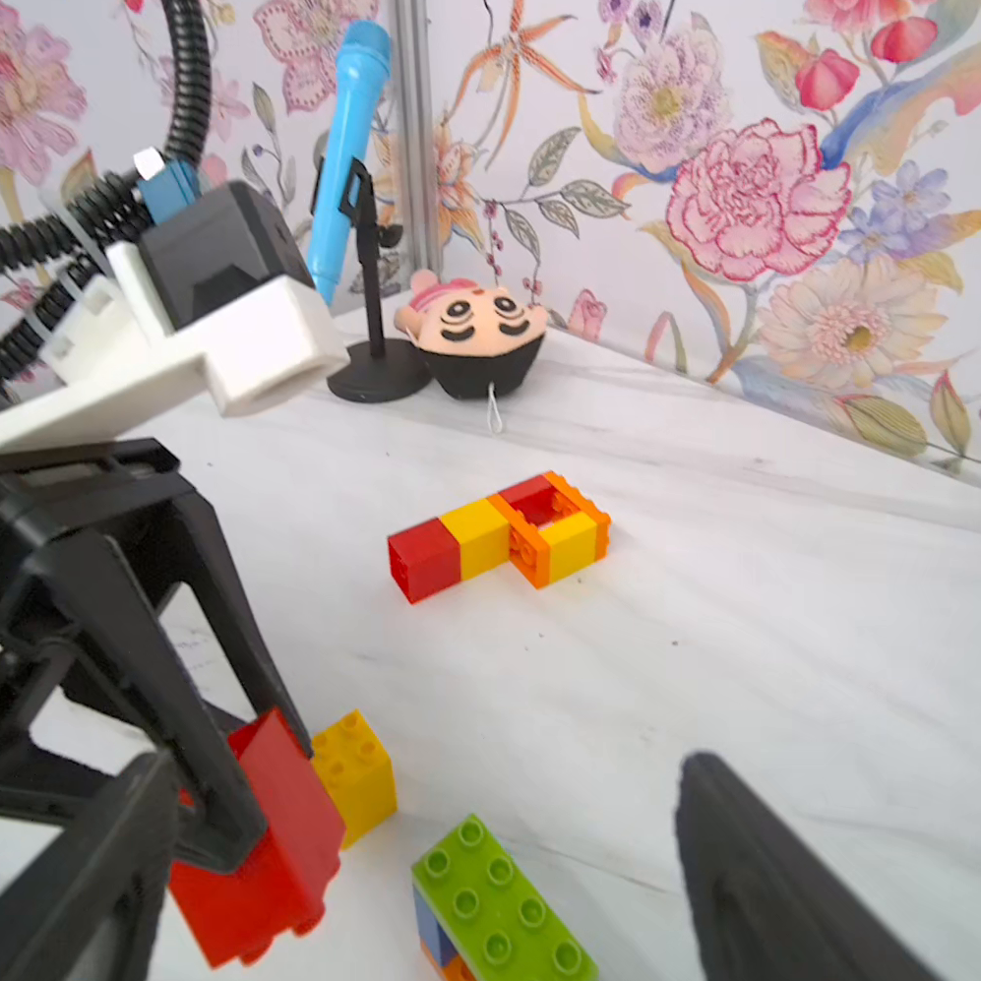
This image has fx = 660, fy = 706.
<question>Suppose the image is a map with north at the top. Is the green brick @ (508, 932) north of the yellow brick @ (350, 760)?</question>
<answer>no</answer>
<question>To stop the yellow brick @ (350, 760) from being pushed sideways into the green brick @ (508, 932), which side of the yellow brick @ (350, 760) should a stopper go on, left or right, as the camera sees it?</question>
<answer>right</answer>
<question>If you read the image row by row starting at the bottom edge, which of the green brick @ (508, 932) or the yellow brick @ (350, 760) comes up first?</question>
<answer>the green brick</answer>
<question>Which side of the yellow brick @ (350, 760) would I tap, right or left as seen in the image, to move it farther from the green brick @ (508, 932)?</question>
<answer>right</answer>
